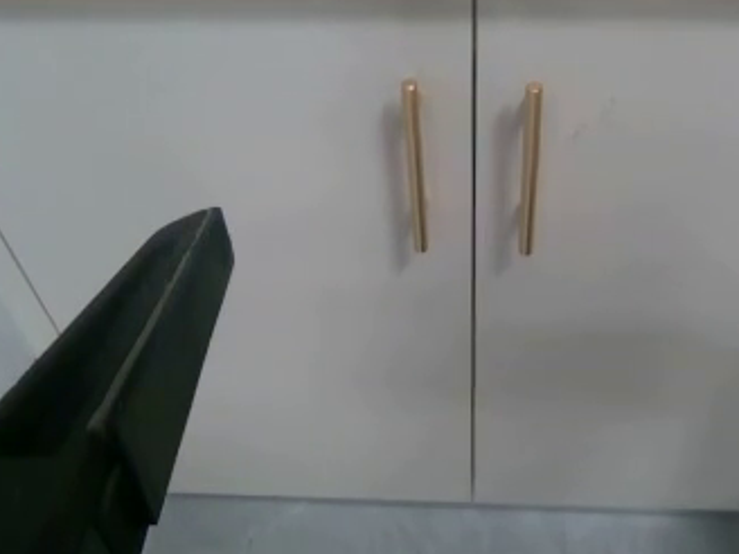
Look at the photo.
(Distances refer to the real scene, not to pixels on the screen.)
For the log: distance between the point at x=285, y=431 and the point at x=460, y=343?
0.231 m.

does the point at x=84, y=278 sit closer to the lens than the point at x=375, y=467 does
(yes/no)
Yes.

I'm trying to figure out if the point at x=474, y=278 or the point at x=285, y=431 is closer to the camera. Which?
The point at x=474, y=278.

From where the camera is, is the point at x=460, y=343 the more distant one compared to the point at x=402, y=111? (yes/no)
Yes.

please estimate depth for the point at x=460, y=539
0.909 m.

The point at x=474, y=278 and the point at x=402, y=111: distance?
0.167 m.

